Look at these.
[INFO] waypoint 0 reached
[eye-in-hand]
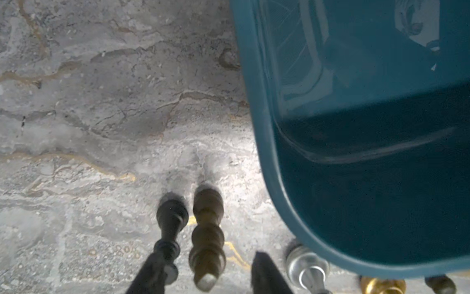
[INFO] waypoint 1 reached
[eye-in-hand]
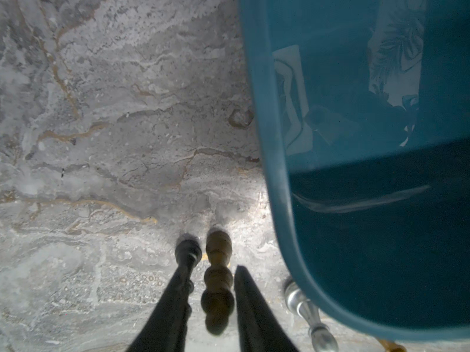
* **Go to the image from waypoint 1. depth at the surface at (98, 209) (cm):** 12
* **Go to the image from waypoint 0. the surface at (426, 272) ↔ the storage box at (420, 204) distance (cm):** 3
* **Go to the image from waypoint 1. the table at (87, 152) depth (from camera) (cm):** 11
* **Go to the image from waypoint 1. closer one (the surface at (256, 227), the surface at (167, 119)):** surface at (167, 119)
